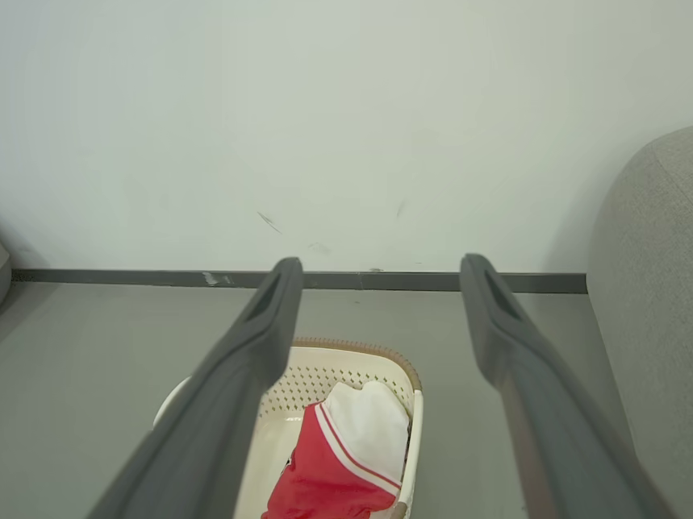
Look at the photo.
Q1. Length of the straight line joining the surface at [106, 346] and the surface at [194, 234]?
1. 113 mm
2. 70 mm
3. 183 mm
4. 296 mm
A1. 4

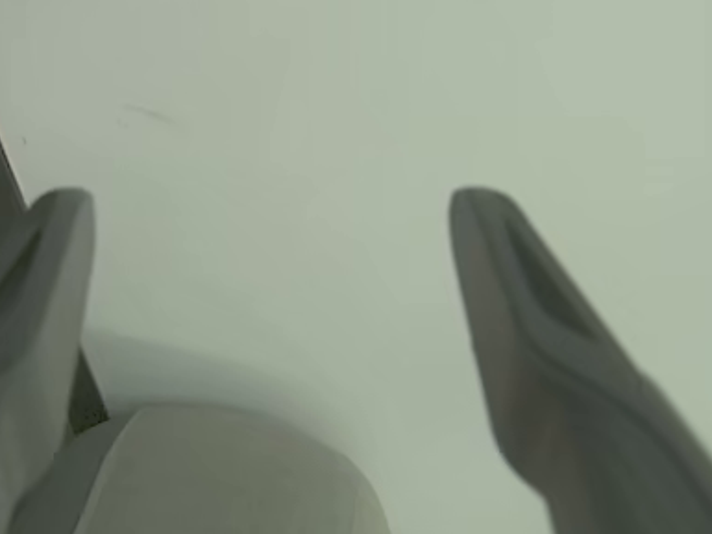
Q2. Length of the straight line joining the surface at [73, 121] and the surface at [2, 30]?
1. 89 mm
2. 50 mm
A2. 1

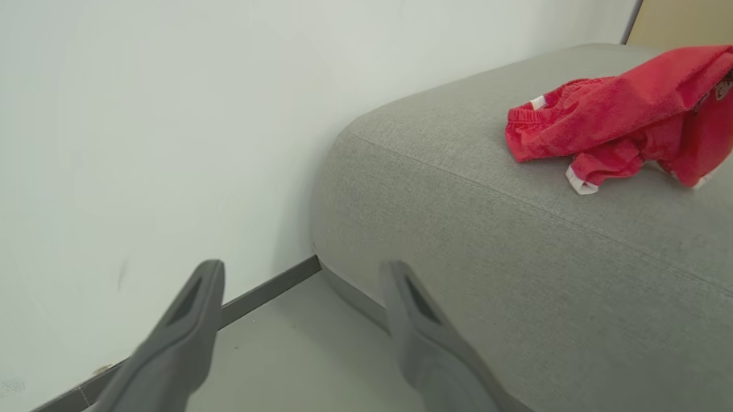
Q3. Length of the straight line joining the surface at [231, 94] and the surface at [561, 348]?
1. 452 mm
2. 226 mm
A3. 1

